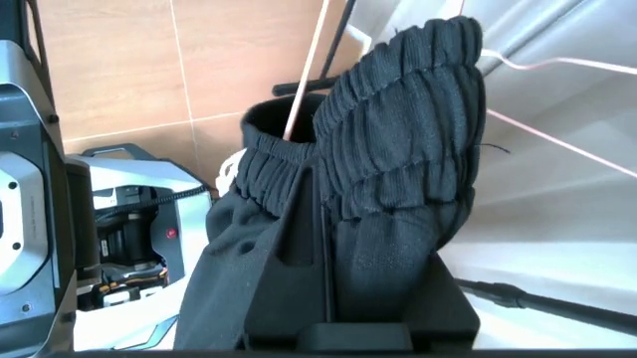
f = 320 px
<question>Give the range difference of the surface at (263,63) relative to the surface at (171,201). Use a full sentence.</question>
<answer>The offset in depth of the surface at (263,63) relative to the surface at (171,201) is 1.2 ft.</answer>
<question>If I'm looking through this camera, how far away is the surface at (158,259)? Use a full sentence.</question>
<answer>From where the picture was taken, the surface at (158,259) is about 3.3 ft away.</answer>
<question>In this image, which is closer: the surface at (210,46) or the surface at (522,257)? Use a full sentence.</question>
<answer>In this photo, of the surface at (210,46) and the surface at (522,257), the one closer to the camera is the surface at (522,257).</answer>
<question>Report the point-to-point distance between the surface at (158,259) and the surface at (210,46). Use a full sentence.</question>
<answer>From the surface at (158,259) to the surface at (210,46) it is 2.9 ft.</answer>
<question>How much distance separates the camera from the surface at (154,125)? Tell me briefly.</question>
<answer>The surface at (154,125) is at a depth of 4.1 ft.</answer>
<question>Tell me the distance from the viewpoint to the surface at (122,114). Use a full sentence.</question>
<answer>From where the picture was taken, the surface at (122,114) is about 4.0 ft away.</answer>
